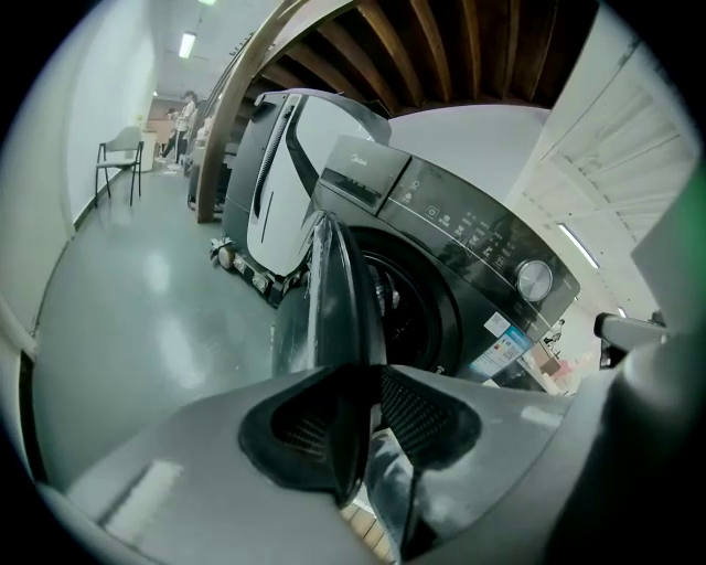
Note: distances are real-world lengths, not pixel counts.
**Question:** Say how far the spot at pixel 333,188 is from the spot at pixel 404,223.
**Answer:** 18.7 cm

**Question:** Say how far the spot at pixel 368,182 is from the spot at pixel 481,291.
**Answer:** 28.0 cm

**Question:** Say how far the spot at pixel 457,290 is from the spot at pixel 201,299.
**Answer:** 104.7 cm

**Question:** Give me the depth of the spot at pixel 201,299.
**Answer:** 67.3 cm

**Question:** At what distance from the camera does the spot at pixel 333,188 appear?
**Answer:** 34.4 cm

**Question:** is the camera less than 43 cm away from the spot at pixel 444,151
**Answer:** no

